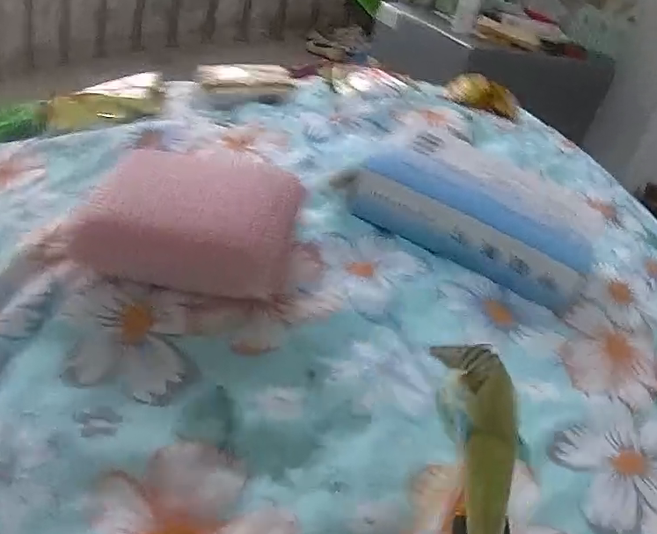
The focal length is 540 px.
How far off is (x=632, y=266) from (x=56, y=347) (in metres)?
0.349

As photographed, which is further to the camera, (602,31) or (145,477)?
(602,31)

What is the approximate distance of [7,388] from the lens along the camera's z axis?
0.202 m

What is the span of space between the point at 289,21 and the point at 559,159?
2.092m

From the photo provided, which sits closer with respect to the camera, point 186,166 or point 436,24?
point 186,166

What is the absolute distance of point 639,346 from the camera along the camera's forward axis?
266 millimetres

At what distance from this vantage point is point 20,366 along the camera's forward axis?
0.211 metres

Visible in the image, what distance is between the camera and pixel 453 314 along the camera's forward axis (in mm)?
264

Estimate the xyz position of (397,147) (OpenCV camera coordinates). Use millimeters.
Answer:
(39, -73, 322)

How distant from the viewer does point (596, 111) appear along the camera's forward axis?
4.789ft

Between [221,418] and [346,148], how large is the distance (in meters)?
0.233

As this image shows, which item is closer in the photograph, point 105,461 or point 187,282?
point 105,461

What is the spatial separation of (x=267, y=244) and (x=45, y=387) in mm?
115

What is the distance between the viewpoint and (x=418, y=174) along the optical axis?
0.302 m

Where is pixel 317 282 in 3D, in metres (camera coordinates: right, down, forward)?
(-0.005, 0.008, 0.272)

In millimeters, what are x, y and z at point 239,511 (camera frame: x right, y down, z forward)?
(-34, 82, 173)

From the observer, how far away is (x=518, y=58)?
1.127 metres

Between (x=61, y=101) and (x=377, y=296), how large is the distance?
32.1 cm

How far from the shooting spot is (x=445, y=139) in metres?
0.338

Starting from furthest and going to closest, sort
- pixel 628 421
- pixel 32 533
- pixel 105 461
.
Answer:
pixel 628 421
pixel 105 461
pixel 32 533

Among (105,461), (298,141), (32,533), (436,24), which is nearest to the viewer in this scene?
(32,533)

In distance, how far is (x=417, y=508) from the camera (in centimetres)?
17.9

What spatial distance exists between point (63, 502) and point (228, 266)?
0.118 meters
